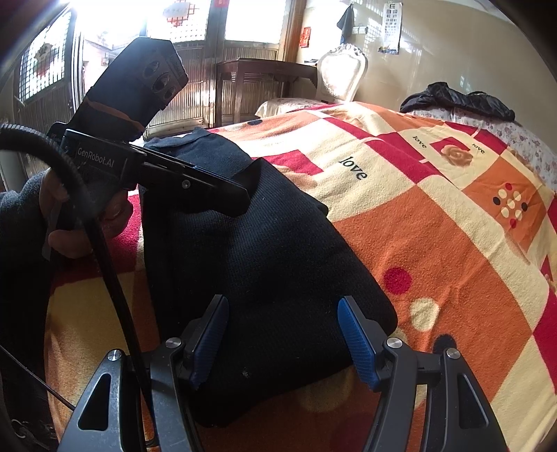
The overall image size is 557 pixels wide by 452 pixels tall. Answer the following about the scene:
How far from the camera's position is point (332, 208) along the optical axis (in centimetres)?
23.1

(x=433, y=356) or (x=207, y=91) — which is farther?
(x=207, y=91)

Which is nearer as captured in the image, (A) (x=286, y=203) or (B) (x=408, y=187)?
(A) (x=286, y=203)

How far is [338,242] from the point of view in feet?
0.45

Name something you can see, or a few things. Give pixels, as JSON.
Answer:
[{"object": "black jacket", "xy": [459, 99]}]

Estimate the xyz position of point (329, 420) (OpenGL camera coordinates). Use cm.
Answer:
(2.9, -10.1, -9.1)

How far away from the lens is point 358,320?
0.09 m

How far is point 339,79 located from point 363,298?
167.3 cm

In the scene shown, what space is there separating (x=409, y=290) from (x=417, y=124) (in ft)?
2.30

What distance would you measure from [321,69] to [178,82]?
1.72 m

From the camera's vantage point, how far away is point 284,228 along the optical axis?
0.469ft

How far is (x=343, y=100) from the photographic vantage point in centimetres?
124.0

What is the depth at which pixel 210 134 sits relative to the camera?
315mm

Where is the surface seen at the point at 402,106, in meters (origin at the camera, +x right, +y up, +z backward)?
(0.635, 0.733, -0.806)

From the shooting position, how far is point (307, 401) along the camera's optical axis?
0.10 metres

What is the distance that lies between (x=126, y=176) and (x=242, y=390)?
113mm

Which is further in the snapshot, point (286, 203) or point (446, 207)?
point (446, 207)

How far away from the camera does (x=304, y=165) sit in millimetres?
298
